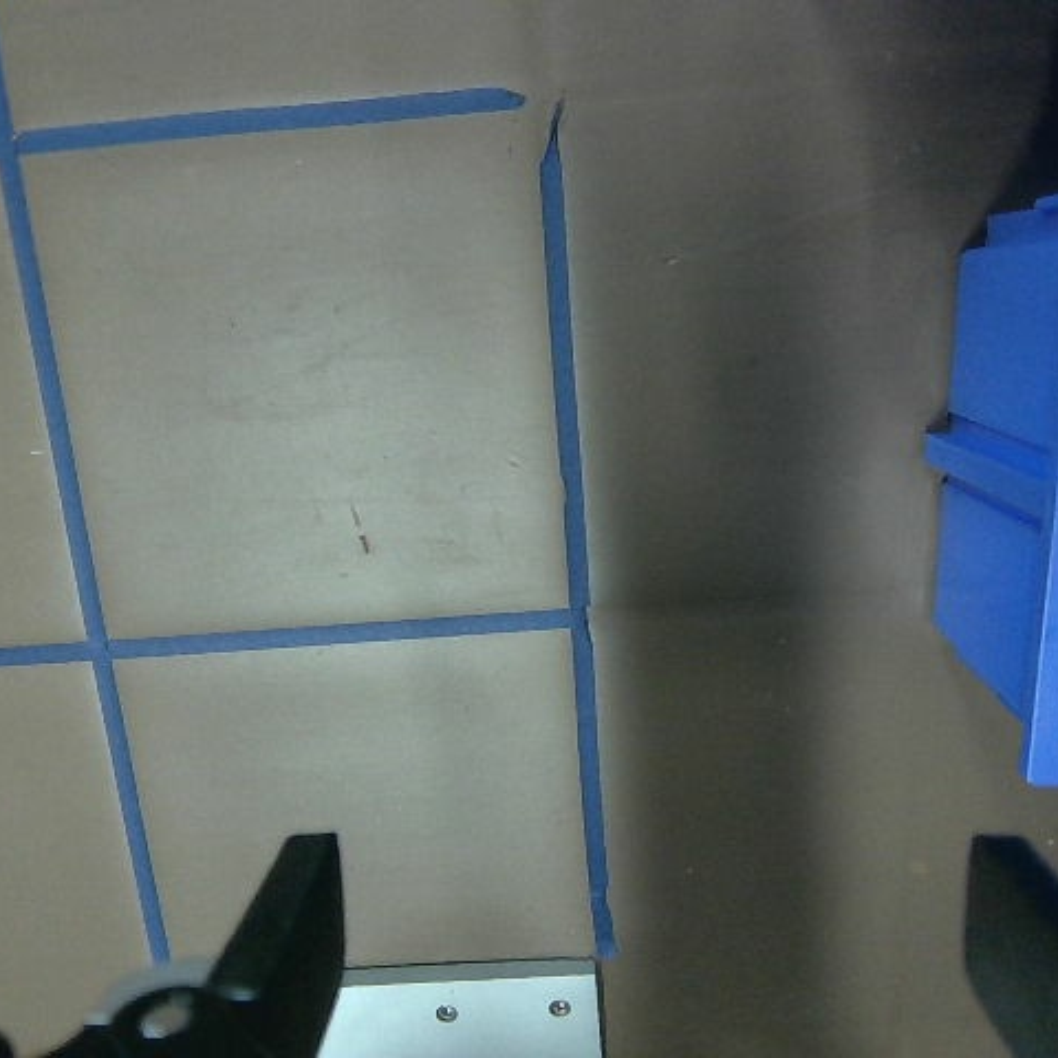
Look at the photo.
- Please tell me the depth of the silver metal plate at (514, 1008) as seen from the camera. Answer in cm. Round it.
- 54 centimetres
